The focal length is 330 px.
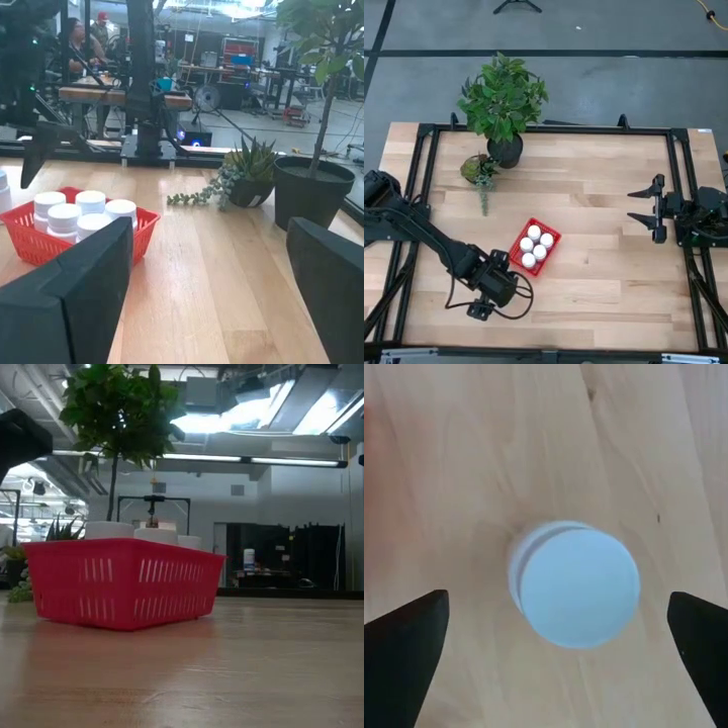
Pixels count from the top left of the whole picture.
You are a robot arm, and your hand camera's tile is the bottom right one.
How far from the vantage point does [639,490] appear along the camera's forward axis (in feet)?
0.587

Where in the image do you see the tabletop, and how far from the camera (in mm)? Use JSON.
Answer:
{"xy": [497, 476], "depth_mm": 166}

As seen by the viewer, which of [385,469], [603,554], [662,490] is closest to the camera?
[603,554]

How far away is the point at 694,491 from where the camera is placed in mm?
184

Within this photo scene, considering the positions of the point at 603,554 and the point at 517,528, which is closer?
the point at 603,554

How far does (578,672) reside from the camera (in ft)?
0.594

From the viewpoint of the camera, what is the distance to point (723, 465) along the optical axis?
186 mm

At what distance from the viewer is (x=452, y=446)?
16.1cm

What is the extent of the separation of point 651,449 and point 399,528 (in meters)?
0.138

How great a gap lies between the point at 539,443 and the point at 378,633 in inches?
4.98

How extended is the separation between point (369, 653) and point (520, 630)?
0.117 m

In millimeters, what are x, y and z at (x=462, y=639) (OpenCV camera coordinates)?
(-44, 49, 169)

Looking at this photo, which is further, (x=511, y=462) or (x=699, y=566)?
(x=699, y=566)

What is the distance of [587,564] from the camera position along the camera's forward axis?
0.347ft

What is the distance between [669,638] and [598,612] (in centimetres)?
10.0

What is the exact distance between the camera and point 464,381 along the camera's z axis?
160 mm

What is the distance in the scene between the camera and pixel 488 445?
0.538ft

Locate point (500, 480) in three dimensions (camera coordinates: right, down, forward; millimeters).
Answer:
(-24, -33, 166)
